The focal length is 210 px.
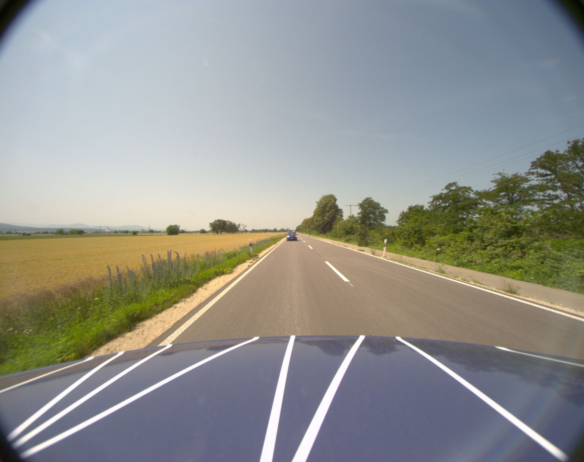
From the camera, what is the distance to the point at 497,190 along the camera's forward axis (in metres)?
34.6

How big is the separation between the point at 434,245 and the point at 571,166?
25902 mm

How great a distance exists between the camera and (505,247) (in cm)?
971

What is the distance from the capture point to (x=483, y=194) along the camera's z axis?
36.9m

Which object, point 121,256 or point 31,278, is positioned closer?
point 31,278

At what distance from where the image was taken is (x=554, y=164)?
25723 millimetres

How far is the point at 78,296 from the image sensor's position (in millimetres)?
4650

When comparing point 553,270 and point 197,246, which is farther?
point 197,246

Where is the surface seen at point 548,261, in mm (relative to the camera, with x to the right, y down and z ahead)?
(9958, 1082, 7989)

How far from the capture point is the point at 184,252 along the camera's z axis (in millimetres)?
22457

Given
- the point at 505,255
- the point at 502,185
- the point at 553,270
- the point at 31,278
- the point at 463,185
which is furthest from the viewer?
the point at 463,185

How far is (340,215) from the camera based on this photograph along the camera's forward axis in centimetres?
7330

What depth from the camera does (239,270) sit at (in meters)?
9.50

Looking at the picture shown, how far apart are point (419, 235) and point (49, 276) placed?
78.6ft

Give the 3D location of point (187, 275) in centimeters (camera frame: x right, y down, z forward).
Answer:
(-347, 137, 674)

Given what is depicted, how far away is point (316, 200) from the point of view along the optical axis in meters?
79.7

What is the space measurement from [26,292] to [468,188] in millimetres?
58567

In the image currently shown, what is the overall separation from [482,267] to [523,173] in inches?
1267

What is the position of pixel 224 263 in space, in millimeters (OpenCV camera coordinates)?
(-3610, 1586, 10780)

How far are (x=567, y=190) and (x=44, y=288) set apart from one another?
47.0 meters

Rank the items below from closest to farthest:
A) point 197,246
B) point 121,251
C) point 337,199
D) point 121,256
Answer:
point 121,256 → point 121,251 → point 197,246 → point 337,199

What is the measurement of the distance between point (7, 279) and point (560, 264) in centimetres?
2527
